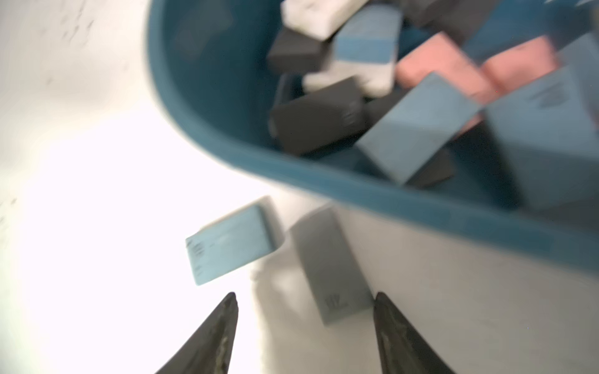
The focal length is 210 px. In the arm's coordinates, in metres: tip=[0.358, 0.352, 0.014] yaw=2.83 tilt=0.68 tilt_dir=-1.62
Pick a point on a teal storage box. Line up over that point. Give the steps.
Teal storage box: at (211, 39)
Spot straight below the gripper: (306, 300)
Error right in the image ≈ -0.029 m
Error up in the image ≈ 0.098 m
Image right, in the arm's axes = (cos(yaw), sin(yaw)) = (cos(2.83), sin(2.83)) = (-0.952, 0.307)
Image up, in the arm's axes = (-sin(yaw), cos(yaw)) = (-0.307, -0.952)
Move = error right * image right + error up * image up = -0.029 * (-0.952, 0.307) + 0.098 * (-0.307, -0.952) = (-0.002, -0.102) m
Target = tip + move = (0.358, 0.352) + (-0.002, -0.102) = (0.356, 0.250) m
Length of the move = sqrt((-0.002)^2 + (-0.102)^2) = 0.102 m
Lined up before moving (within 0.02 m)? 0.102 >= 0.02, so no
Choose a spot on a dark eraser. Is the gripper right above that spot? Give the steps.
Dark eraser: at (323, 117)
Spot straight below the gripper: (306, 300)
Error right in the image ≈ 0.011 m
Error up in the image ≈ 0.079 m
Image right, in the arm's axes = (cos(yaw), sin(yaw)) = (cos(2.83), sin(2.83)) = (-0.952, 0.307)
Image up, in the arm's axes = (-sin(yaw), cos(yaw)) = (-0.307, -0.952)
Move = error right * image right + error up * image up = 0.011 * (-0.952, 0.307) + 0.079 * (-0.307, -0.952) = (-0.035, -0.072) m
Target = tip + move = (0.358, 0.352) + (-0.035, -0.072) = (0.323, 0.280) m
Length of the move = sqrt((-0.035)^2 + (-0.072)^2) = 0.080 m
Lined up (within 0.02 m)? 0.080 >= 0.02, so no
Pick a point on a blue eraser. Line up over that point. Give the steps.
Blue eraser: at (365, 42)
Spot straight below the gripper: (306, 300)
Error right in the image ≈ 0.030 m
Error up in the image ≈ 0.104 m
Image right, in the arm's axes = (cos(yaw), sin(yaw)) = (cos(2.83), sin(2.83)) = (-0.952, 0.307)
Image up, in the arm's axes = (-sin(yaw), cos(yaw)) = (-0.307, -0.952)
Move = error right * image right + error up * image up = 0.030 * (-0.952, 0.307) + 0.104 * (-0.307, -0.952) = (-0.060, -0.090) m
Target = tip + move = (0.358, 0.352) + (-0.060, -0.090) = (0.298, 0.262) m
Length of the move = sqrt((-0.060)^2 + (-0.090)^2) = 0.108 m
Lined up before moving (within 0.02 m)? 0.108 >= 0.02, so no
